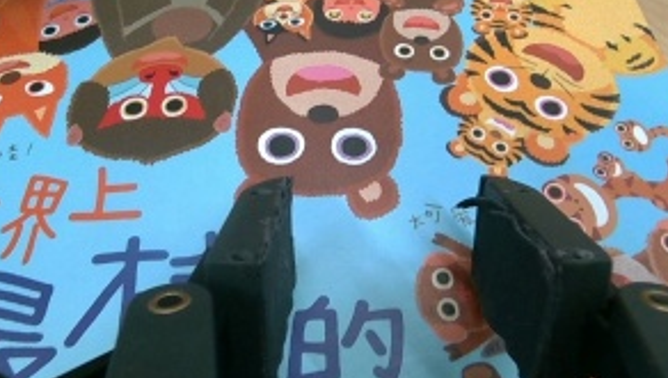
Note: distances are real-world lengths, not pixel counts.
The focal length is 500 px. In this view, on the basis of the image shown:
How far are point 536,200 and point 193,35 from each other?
10.9 cm

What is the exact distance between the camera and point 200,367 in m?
0.06

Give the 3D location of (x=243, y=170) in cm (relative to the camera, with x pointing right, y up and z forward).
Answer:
(-2.2, 0.5, 12.4)

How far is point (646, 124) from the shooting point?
0.417ft

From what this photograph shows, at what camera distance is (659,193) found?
11.7cm

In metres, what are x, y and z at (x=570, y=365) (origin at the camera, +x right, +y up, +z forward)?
(0.034, -0.025, 0.071)

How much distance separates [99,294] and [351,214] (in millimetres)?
58

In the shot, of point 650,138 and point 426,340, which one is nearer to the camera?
point 426,340

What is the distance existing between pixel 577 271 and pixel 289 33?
10.8 centimetres

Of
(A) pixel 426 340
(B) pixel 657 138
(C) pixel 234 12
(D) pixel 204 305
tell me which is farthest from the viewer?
(C) pixel 234 12

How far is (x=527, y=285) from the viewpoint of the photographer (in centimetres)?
7.3

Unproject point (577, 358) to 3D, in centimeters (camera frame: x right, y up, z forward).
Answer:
(3.5, -2.4, 7.0)

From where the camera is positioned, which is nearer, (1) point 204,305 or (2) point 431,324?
(1) point 204,305

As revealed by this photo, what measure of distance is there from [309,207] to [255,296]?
5.1 centimetres

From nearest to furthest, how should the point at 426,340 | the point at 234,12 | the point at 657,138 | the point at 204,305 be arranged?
the point at 204,305, the point at 426,340, the point at 657,138, the point at 234,12

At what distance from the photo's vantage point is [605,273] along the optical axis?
0.216 feet

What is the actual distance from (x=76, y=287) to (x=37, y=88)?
0.06 metres

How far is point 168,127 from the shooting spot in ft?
0.43

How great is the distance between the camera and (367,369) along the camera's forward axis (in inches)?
3.94

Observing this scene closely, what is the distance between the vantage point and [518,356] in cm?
7.6

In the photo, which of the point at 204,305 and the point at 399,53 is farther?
the point at 399,53

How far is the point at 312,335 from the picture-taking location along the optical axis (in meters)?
0.10

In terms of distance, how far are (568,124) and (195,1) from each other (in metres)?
0.11
